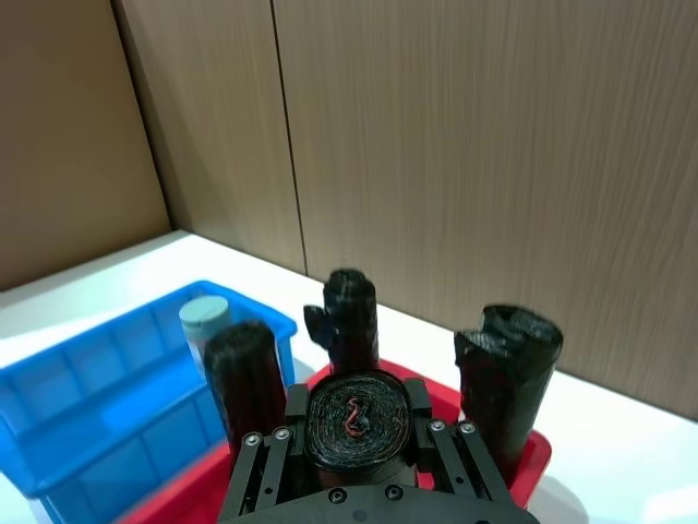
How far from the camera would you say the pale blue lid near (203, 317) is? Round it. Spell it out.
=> forty-two centimetres
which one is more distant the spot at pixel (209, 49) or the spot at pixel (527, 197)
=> the spot at pixel (209, 49)
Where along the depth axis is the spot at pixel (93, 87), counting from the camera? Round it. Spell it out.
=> seventy-four centimetres
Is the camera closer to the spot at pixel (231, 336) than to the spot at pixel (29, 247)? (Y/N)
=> Y
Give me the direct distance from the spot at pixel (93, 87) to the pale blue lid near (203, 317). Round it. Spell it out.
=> fifty-seven centimetres
